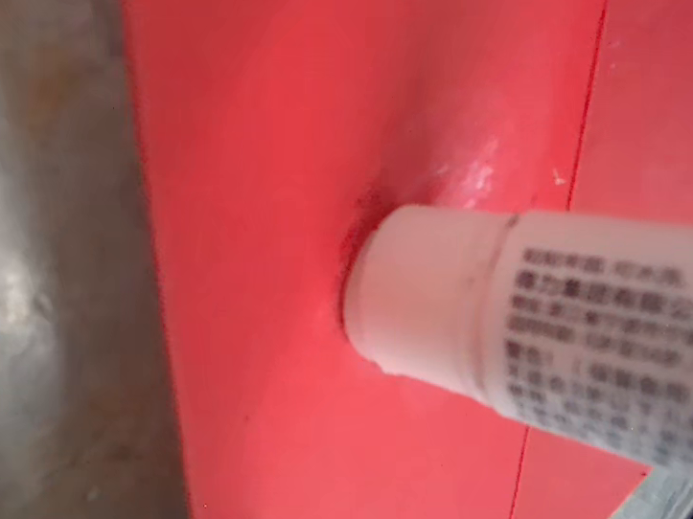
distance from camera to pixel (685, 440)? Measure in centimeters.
roughly 7.2 centimeters
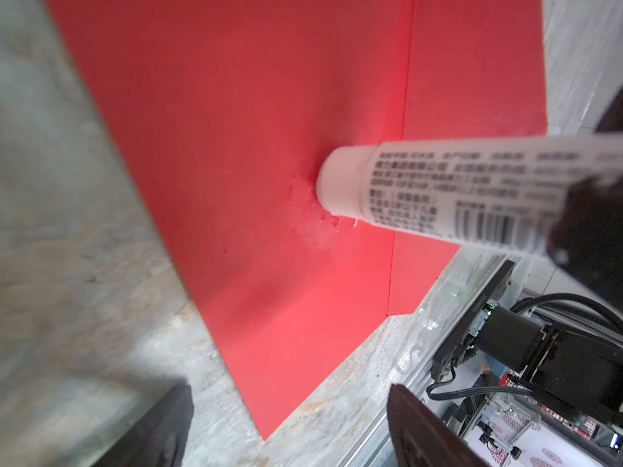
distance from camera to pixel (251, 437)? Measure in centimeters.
roughly 12.9 centimeters
